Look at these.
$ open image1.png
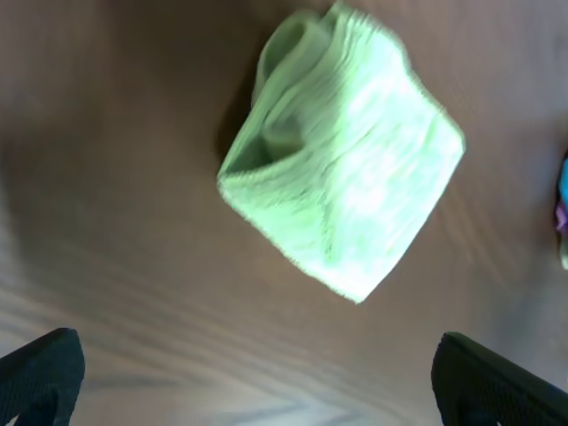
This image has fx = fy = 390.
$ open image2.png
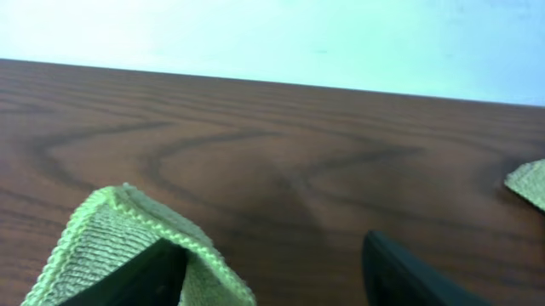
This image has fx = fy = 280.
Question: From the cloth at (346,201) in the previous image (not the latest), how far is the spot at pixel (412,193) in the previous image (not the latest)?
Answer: 2.1 in.

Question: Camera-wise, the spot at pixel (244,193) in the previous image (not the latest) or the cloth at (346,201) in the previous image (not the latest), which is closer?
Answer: The spot at pixel (244,193) in the previous image (not the latest).

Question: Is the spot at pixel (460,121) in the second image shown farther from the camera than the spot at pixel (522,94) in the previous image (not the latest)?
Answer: Nope.

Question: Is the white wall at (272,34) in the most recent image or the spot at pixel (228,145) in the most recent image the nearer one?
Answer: The spot at pixel (228,145) in the most recent image.

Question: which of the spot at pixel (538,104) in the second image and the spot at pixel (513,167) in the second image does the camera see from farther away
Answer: The spot at pixel (538,104) in the second image.

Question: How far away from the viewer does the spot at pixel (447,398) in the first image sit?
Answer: 3.6 in.

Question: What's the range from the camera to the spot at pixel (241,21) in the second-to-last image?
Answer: 7.3 in.

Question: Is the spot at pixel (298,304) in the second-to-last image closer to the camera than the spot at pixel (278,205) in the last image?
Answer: Nope.

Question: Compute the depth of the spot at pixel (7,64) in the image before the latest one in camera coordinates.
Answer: 5.1 in.

